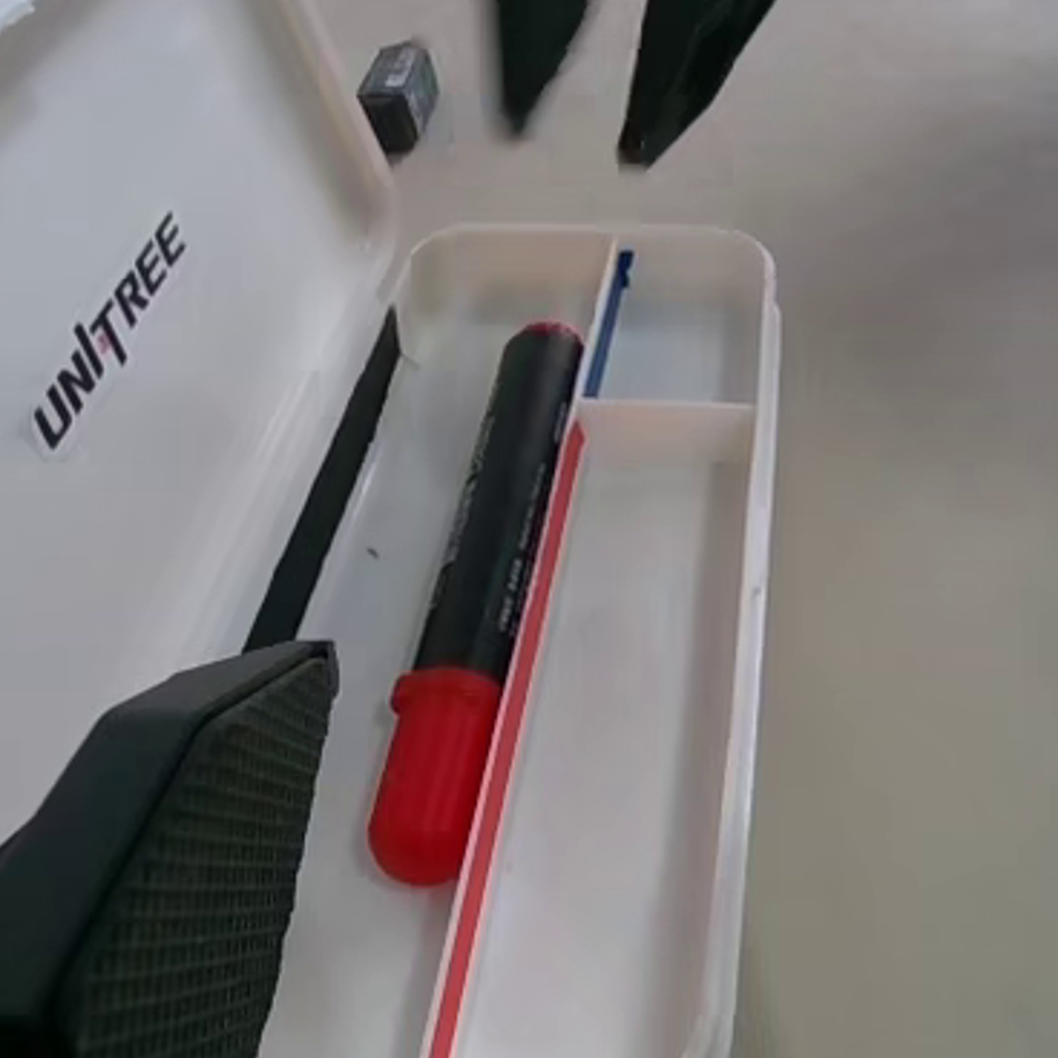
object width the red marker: 16 millimeters
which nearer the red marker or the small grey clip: the red marker
